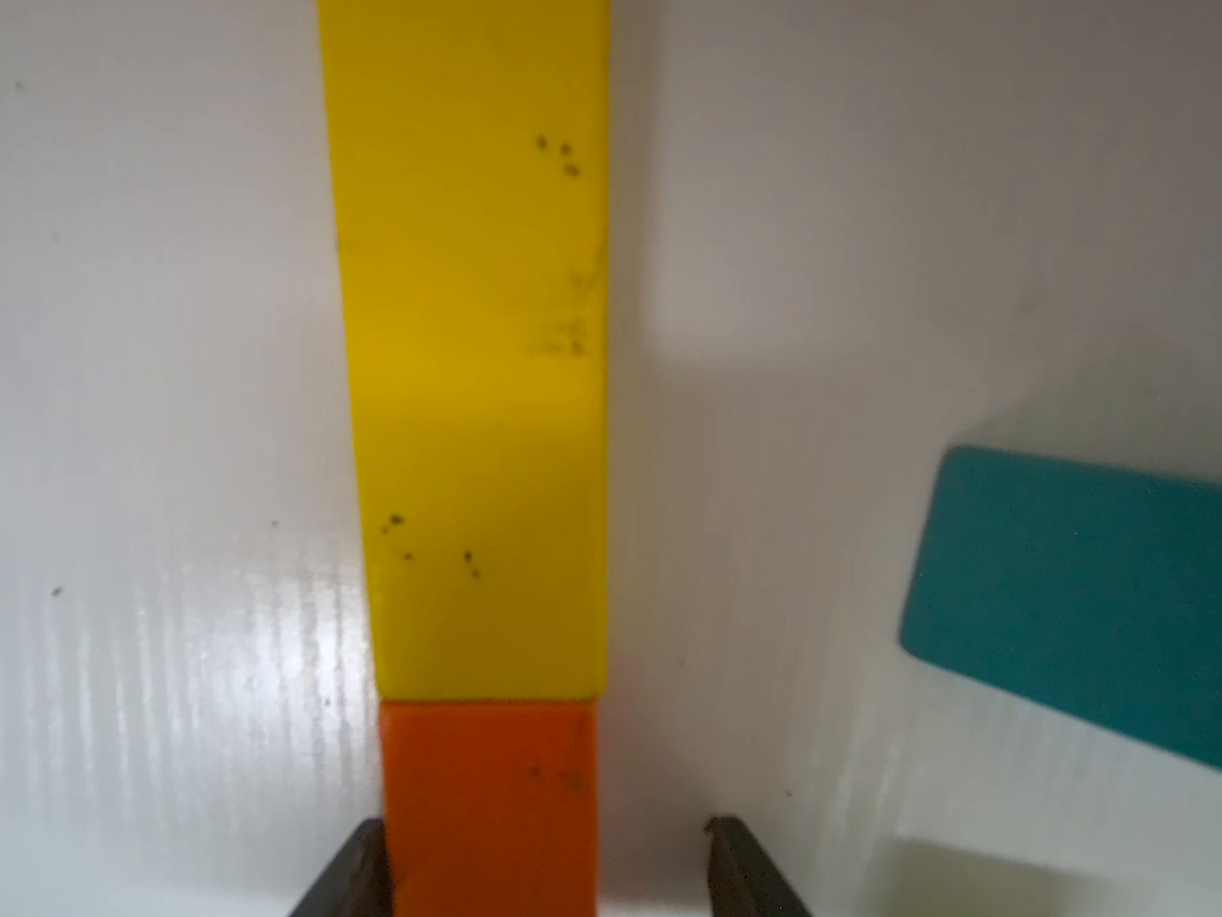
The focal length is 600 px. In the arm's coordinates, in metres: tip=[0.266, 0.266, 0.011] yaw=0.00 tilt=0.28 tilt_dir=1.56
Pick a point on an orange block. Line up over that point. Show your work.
Orange block: at (490, 769)
Going straight down, the gripper lands at: (546, 858)
Error right in the picture ~ -0.008 m
Error up in the picture ~ 0.021 m
Picture right, in the arm's axes = (cos(yaw), sin(yaw)) = (cos(0.00), sin(0.00)) = (1.000, 0.000)
Picture up, in the arm's axes = (-sin(yaw), cos(yaw)) = (0.000, 1.000)
Move = error right * picture right + error up * picture up = -0.008 * (1.000, 0.000) + 0.021 * (0.000, 1.000) = (-0.008, 0.021) m
New position = tip + move = (0.266, 0.266) + (-0.008, 0.021) = (0.258, 0.287) m
Distance to move = sqrt((-0.008)**2 + 0.021**2) = 0.022 m
Lined up to begin with (within 0.02 m)? 0.022 >= 0.02, so no
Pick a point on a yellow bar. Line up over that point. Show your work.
Yellow bar: at (485, 598)
Going straight down, the gripper lands at: (546, 858)
Error right in the picture ~ -0.008 m
Error up in the picture ~ 0.044 m
Picture right, in the arm's axes = (cos(yaw), sin(yaw)) = (cos(0.00), sin(0.00)) = (1.000, 0.000)
Picture up, in the arm's axes = (-sin(yaw), cos(yaw)) = (0.000, 1.000)
Move = error right * picture right + error up * picture up = -0.008 * (1.000, 0.000) + 0.044 * (0.000, 1.000) = (-0.008, 0.044) m
New position = tip + move = (0.266, 0.266) + (-0.008, 0.044) = (0.258, 0.310) m
Distance to move = sqrt((-0.008)**2 + 0.044**2) = 0.045 m
Lined up to begin with (within 0.02 m)? 0.045 >= 0.02, so no
